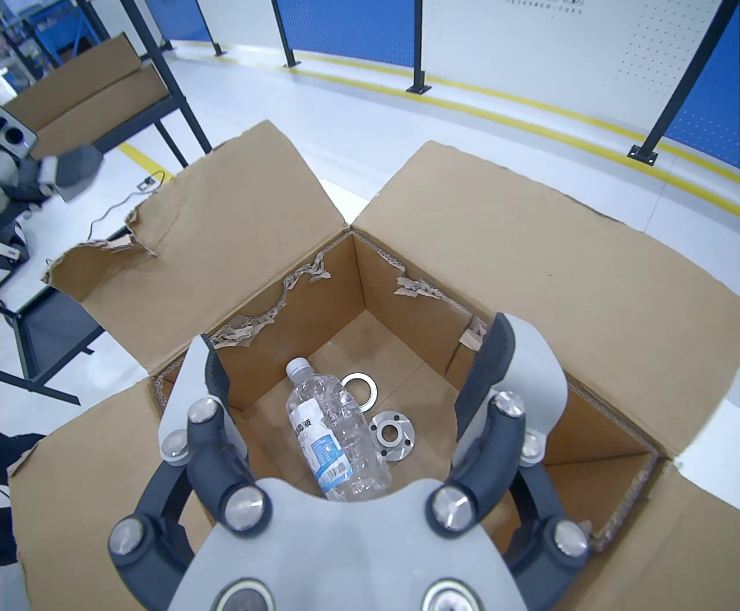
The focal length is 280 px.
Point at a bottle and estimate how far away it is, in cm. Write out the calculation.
Pixel: (348, 465)
Opposite edges: (300, 444), (362, 414)
Apparent size = √((362 - 300)² + (444 - 414)²) = 69 px
Actual size ≈ 6.9 cm
Depth = focal length · actual size / apparent size = 280 · 6.9 / 69 = 28.0 cm
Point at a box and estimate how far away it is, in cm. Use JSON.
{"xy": [240, 251], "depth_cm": 25.0}
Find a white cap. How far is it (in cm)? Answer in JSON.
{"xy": [299, 363], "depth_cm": 35.0}
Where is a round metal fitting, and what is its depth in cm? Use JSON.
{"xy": [391, 425], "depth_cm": 33.0}
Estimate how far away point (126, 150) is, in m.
2.082
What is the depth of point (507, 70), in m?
1.534
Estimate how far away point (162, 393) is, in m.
0.230
